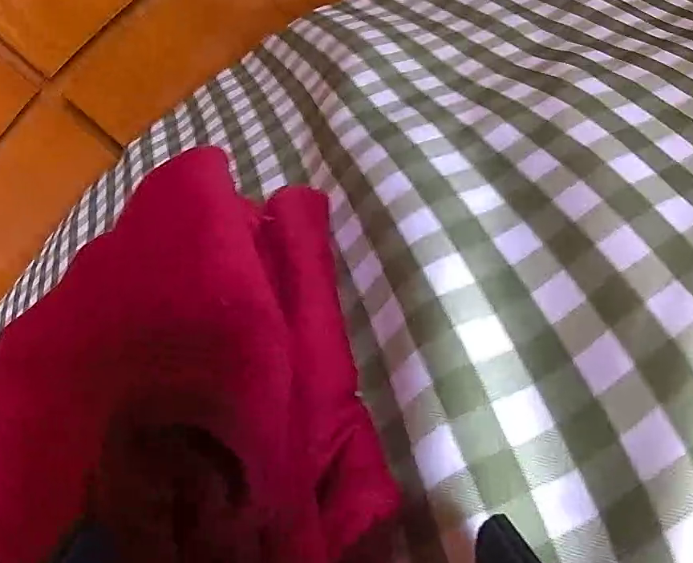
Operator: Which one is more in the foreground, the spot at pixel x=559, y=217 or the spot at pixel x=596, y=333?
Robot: The spot at pixel x=596, y=333.
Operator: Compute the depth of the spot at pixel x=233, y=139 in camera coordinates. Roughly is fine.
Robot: 365 millimeters.
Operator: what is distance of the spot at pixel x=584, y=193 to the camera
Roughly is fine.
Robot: 166 millimeters.
